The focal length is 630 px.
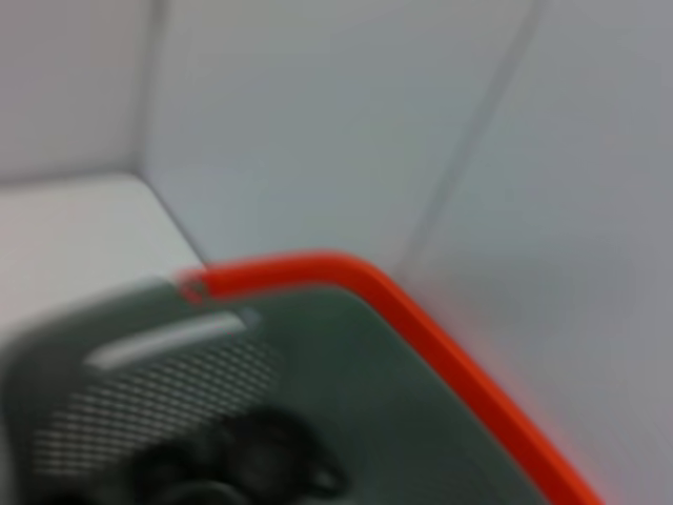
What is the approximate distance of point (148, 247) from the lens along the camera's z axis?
66.2cm

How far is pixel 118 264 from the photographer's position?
63.3 centimetres

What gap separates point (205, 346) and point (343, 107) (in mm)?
194

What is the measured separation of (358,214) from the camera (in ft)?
1.53

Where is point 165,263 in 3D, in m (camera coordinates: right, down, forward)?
(-0.181, 0.007, 0.652)

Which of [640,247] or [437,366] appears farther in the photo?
[437,366]

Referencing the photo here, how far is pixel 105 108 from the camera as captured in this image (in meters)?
0.70

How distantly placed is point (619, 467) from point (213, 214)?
1.437 ft

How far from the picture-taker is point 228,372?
1.552 feet

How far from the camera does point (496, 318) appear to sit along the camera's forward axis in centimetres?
38.3

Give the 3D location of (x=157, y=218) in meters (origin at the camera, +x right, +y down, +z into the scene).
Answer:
(-0.204, -0.042, 0.703)

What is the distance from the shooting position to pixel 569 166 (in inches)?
12.92

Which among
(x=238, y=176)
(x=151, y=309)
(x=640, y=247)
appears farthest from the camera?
(x=238, y=176)

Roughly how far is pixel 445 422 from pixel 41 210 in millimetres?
477

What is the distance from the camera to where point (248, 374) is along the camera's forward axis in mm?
486

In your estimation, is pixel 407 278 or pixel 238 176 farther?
pixel 238 176

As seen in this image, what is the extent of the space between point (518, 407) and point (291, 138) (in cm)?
27.1

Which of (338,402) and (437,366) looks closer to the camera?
(437,366)

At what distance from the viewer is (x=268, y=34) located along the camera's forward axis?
51.0 cm

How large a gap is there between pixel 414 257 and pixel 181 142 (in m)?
0.34

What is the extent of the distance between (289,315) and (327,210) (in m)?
0.09

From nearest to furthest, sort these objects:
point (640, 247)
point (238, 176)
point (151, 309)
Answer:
point (640, 247) < point (151, 309) < point (238, 176)

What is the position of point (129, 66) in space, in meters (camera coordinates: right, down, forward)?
(-0.225, -0.200, 0.680)
